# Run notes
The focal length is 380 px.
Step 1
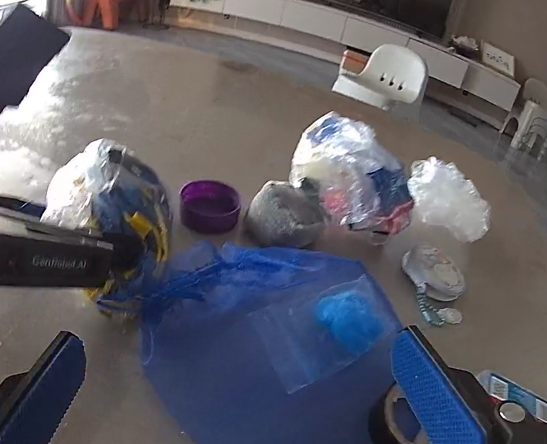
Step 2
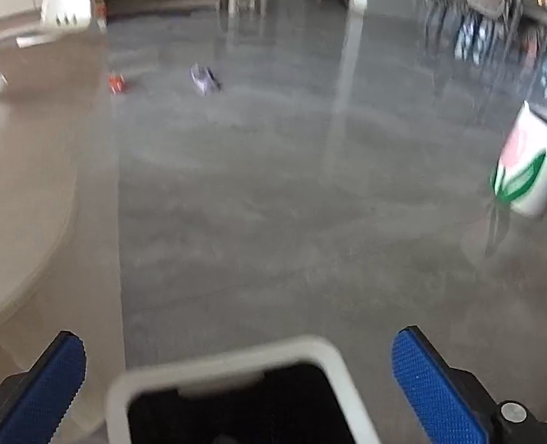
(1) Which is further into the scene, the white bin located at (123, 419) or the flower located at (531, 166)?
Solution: flower
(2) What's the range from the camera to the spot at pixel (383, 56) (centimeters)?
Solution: 209.9
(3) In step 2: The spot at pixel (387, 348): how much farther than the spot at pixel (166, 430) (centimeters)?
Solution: 29.6
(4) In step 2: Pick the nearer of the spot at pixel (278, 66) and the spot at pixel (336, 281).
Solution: spot at pixel (336, 281)
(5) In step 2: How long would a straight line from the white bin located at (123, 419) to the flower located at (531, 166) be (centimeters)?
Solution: 117.1
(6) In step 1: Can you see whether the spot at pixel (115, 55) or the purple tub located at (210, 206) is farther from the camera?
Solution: spot at pixel (115, 55)
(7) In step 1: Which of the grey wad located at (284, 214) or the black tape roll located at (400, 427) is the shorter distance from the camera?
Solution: black tape roll
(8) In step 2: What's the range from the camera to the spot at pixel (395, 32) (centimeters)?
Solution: 283.0
